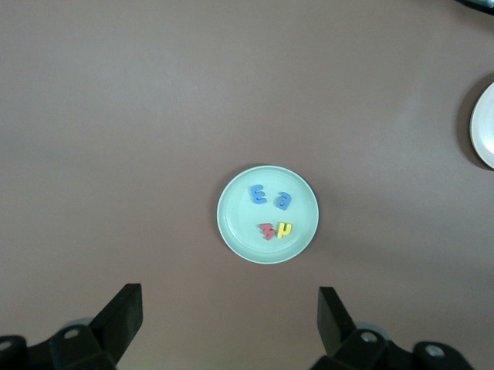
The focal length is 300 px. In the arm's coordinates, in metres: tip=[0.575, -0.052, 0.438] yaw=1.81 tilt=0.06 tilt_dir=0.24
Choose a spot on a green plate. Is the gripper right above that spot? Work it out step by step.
Green plate: at (241, 216)
Where the gripper would land: (244, 187)
Gap right in the image ≈ -0.008 m
Gap up in the image ≈ -0.059 m
Image right, in the arm's axes = (cos(yaw), sin(yaw)) = (cos(1.81), sin(1.81)) = (-0.237, 0.972)
Image up, in the arm's axes = (-sin(yaw), cos(yaw)) = (-0.972, -0.237)
Move = gap right * image right + gap up * image up = -0.008 * (-0.237, 0.972) + (-0.059) * (-0.972, -0.237) = (0.059, 0.006) m
New position = tip + move = (0.575, -0.052) + (0.059, 0.006) = (0.634, -0.046) m
Length of the move = sqrt(0.059^2 + 0.006^2) = 0.059 m
Lined up (within 0.02 m)? 0.059 >= 0.02, so no
